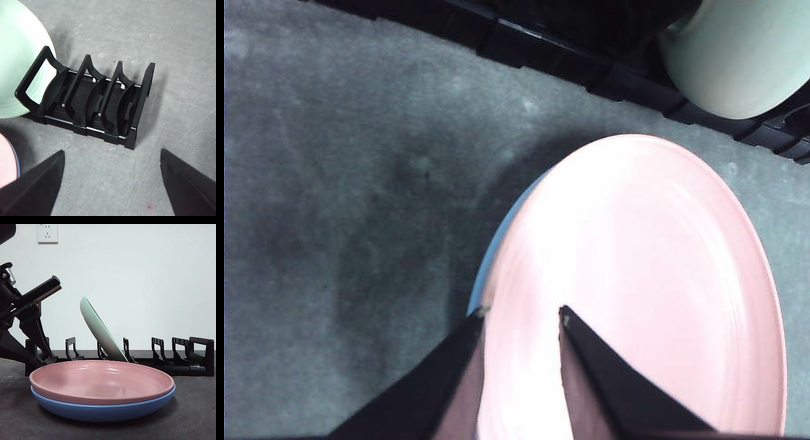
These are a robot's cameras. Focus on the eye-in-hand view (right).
How far must the end effector travel sideways and vertically to aim directly at the blue plate located at (486, 266)? (Unit: millimetres) Answer in JSON. Positive means right and down.
=> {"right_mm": -14, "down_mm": -7}
Should you shift left or right to be lined up with the pink plate located at (636, 275)? Answer in JSON.
=> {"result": "right"}
Given the gripper's current pointing direction, how far ahead of the fingertips is the pink plate located at (636, 275)? (Unit: millimetres) Answer in JSON.
=> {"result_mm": 90}
